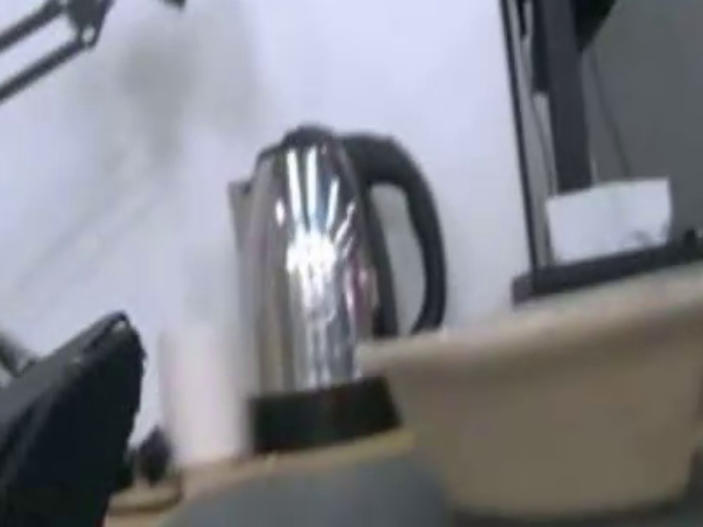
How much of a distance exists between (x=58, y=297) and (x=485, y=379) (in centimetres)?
72.9

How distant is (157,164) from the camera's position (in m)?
0.939

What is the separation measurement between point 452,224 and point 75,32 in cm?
40.2

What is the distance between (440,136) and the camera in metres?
0.916

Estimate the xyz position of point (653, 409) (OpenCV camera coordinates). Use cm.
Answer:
(10.5, 3.8, 28.8)

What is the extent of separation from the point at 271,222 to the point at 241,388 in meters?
0.115

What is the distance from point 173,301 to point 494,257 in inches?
13.68

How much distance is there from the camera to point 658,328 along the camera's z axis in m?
0.275

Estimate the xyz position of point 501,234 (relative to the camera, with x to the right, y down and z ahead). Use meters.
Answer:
(0.165, -0.023, 0.908)

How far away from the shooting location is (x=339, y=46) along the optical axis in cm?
92.9

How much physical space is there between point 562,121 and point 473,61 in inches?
6.81

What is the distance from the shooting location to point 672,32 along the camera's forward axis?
1856 mm

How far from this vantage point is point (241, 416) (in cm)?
75.7

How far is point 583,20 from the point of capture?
1.255m

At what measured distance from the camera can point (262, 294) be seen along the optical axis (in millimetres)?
779

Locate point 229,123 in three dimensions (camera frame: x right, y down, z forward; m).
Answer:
(-0.129, -0.115, 0.935)

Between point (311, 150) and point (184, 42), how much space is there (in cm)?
23.4

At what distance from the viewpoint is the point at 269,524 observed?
0.449 meters
